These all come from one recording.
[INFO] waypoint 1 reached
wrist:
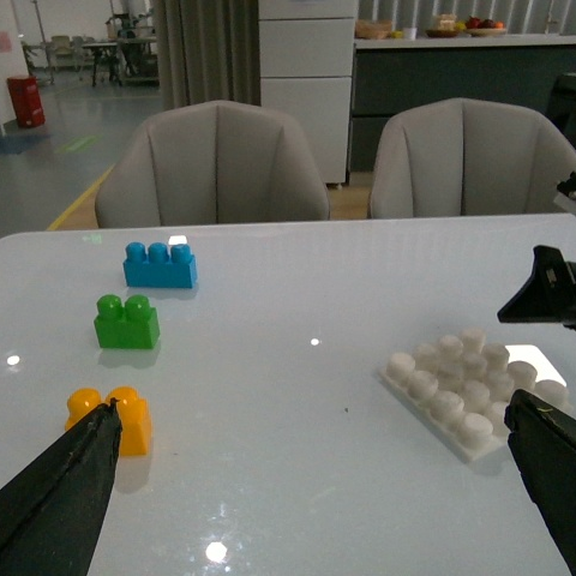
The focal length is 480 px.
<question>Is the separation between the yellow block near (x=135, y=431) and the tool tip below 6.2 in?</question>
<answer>nope</answer>
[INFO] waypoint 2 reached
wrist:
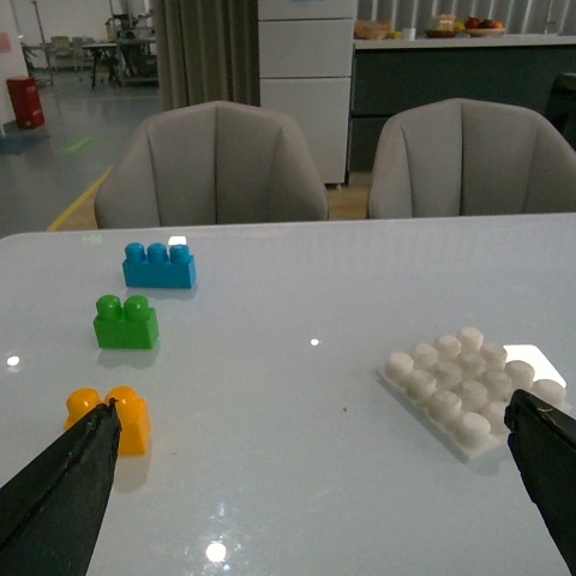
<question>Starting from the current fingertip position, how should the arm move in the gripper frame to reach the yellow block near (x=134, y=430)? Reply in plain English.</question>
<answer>It's 4.4 in to the left, 9.0 in down and 8.4 in forward.</answer>
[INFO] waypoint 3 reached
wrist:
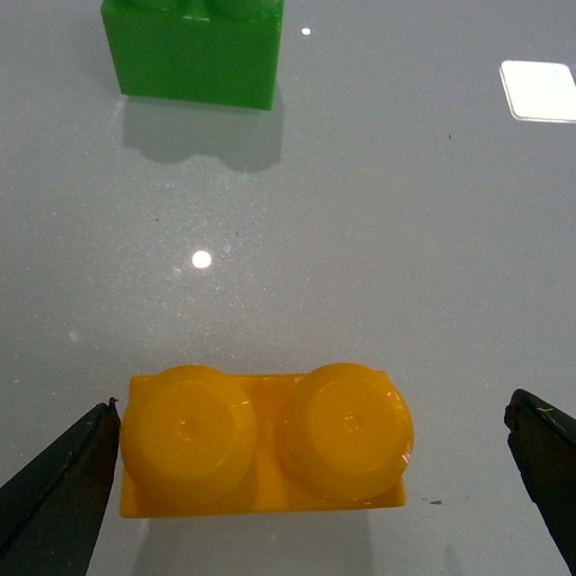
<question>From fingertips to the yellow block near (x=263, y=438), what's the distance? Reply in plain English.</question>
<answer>roughly 0.5 in</answer>
